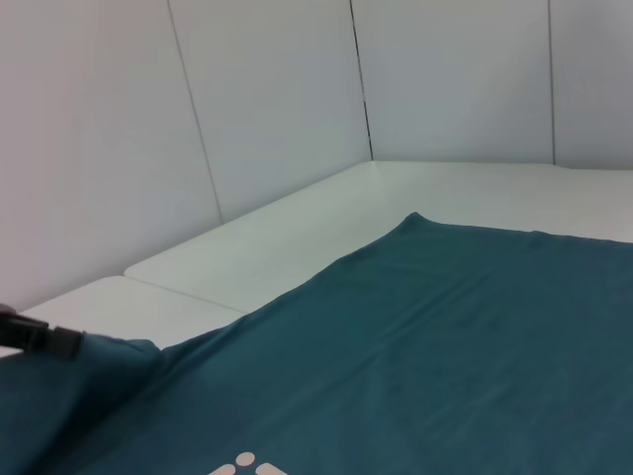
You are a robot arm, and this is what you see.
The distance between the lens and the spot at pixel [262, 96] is 108.4 cm.
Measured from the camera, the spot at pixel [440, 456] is 40.0 cm away.
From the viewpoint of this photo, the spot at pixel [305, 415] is 47.1 cm away.
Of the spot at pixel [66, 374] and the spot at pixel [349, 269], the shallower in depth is the spot at pixel [66, 374].
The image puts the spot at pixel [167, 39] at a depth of 93.3 cm.
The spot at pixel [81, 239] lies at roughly 87.6 cm from the camera.
